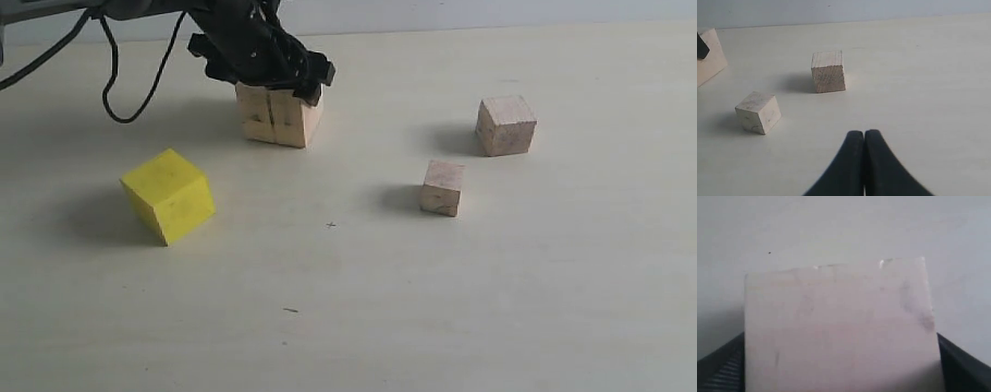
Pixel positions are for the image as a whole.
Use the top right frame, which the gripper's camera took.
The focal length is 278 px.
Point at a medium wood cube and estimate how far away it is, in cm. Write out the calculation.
Location: (828, 71)
Edges: (825, 51), (829, 92)
Span in pixels = sqrt((829 - 825)^2 + (92 - 51)^2) = 41 px
Physical span: about 6.9 cm
Distance from the camera = focal length * physical span / span in pixels = 278 * 6.9 / 41 = 46.8 cm
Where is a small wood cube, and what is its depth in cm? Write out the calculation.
Location: (758, 111)
Edges: (743, 127), (774, 96)
Span in pixels = sqrt((774 - 743)^2 + (127 - 96)^2) = 44 px
Physical span: about 6.1 cm
Distance from the camera = focal length * physical span / span in pixels = 278 * 6.1 / 44 = 38.5 cm
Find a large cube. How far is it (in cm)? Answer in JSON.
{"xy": [700, 65], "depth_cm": 49.8}
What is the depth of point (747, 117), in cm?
37.6
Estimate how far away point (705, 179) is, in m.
0.332
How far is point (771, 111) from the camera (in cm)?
38.8
